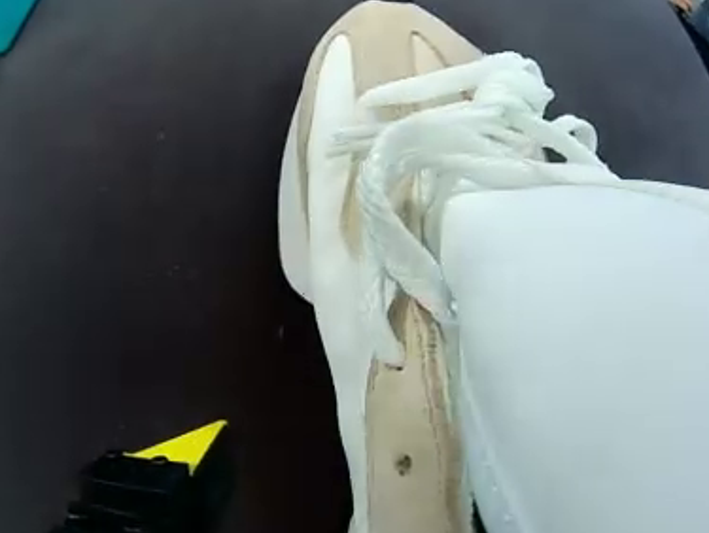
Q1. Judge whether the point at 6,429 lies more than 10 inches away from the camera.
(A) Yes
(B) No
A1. (B) No

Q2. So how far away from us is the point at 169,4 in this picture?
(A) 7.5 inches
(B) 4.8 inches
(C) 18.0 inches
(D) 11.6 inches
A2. (A) 7.5 inches

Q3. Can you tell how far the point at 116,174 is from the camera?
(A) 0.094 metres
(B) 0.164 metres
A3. (B) 0.164 metres

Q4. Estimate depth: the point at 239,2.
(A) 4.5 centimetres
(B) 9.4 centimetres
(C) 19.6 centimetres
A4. (C) 19.6 centimetres

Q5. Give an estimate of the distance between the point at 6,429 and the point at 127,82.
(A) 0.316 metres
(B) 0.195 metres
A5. (B) 0.195 metres

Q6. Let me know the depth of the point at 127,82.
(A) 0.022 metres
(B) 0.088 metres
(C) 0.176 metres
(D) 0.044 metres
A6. (C) 0.176 metres

